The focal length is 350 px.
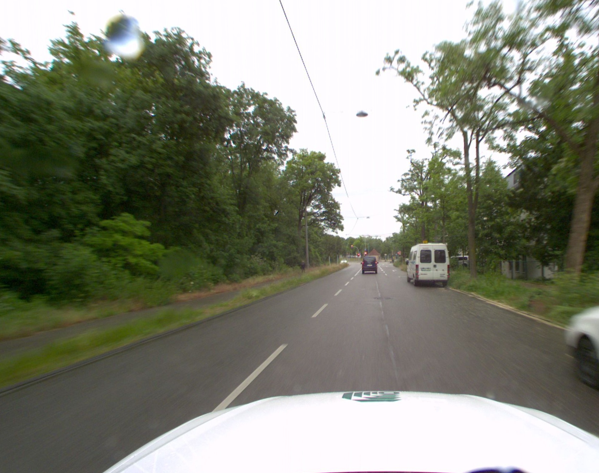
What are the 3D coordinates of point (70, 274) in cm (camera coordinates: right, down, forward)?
(-821, 145, 1482)

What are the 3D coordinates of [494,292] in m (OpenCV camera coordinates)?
(7.83, 2.19, 12.75)

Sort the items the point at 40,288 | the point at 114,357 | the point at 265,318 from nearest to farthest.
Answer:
1. the point at 114,357
2. the point at 265,318
3. the point at 40,288

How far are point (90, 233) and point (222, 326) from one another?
1471 cm

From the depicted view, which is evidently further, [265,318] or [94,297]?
[94,297]

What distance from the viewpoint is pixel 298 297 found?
1522 centimetres

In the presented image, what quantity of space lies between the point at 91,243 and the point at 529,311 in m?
19.3

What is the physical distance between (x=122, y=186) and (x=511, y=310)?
814 inches

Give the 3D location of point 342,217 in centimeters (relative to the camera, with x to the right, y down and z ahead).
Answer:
(764, -306, 5826)

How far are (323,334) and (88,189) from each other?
1972cm

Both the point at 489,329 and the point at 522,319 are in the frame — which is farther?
the point at 522,319

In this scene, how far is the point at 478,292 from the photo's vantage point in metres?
13.9

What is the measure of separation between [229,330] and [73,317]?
6.41 meters

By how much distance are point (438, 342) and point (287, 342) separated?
284 cm

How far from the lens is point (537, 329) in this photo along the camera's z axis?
6595 millimetres

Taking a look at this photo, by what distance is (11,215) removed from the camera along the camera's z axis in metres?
18.1

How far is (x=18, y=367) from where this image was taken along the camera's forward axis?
20.2 feet

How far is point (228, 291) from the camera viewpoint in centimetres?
2290

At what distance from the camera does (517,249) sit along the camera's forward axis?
2466 cm

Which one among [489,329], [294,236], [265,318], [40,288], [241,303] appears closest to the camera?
[489,329]

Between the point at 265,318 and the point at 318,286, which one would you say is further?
the point at 318,286

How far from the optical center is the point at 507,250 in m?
25.3

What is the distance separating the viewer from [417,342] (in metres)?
6.05
